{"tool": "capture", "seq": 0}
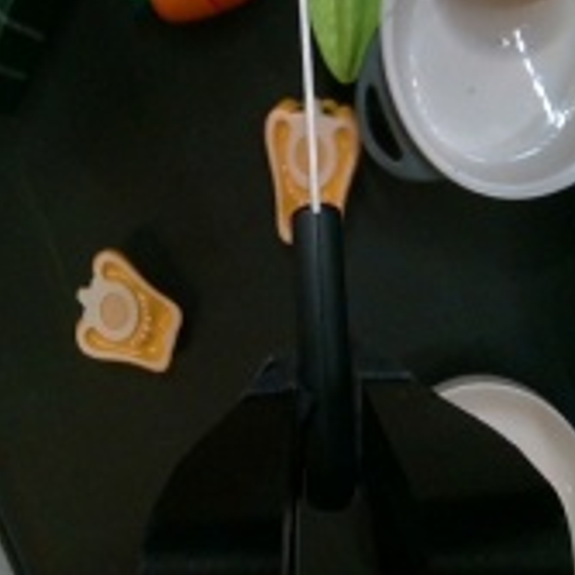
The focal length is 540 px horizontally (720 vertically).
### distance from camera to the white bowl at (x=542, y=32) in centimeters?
27.1 centimeters.

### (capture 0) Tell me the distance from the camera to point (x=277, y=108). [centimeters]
27.9 centimeters.

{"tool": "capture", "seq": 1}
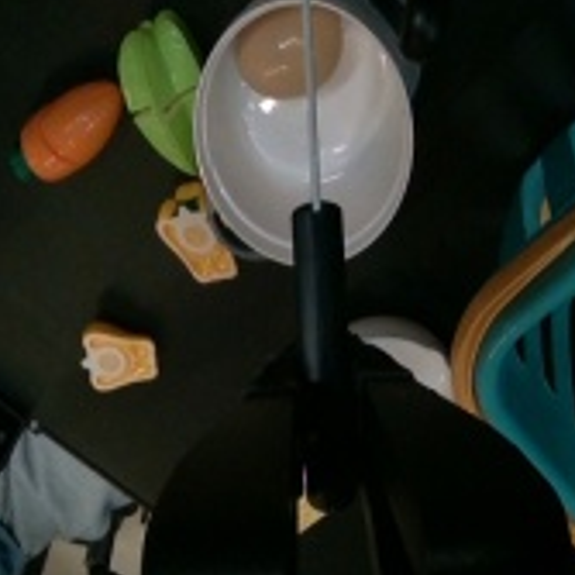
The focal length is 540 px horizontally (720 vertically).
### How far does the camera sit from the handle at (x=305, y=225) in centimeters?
12.1 centimeters.

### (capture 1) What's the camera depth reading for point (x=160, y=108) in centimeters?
30.9 centimeters.

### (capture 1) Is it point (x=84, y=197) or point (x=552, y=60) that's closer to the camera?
Point (x=552, y=60).

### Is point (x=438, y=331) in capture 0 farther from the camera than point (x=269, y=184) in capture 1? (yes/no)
No.

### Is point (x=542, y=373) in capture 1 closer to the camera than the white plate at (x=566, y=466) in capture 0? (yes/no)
No.

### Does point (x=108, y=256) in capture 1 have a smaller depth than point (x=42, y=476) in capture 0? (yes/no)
No.

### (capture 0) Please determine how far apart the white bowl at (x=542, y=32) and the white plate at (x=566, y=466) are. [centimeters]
16.4 centimeters.

